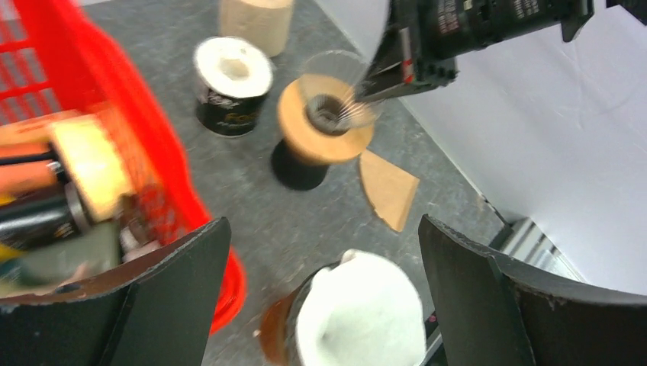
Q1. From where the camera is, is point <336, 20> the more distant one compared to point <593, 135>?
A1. Yes.

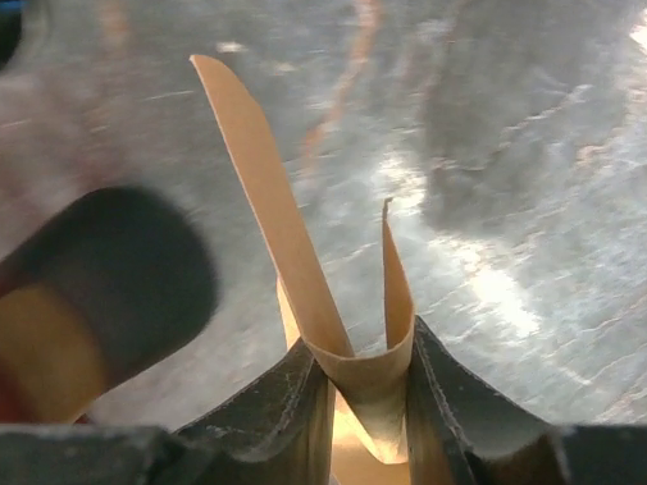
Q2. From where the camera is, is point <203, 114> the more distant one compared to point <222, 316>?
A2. No.

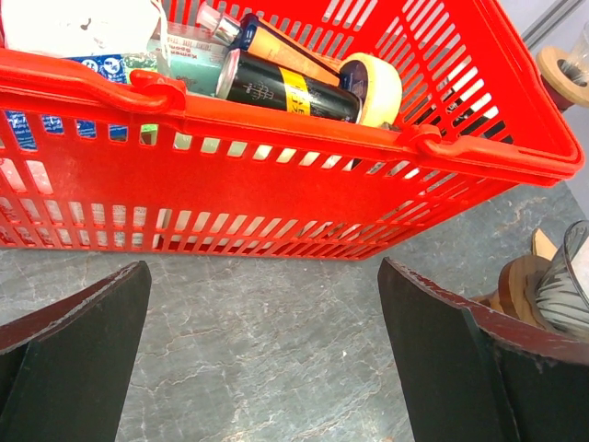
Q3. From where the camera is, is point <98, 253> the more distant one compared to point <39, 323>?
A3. Yes.

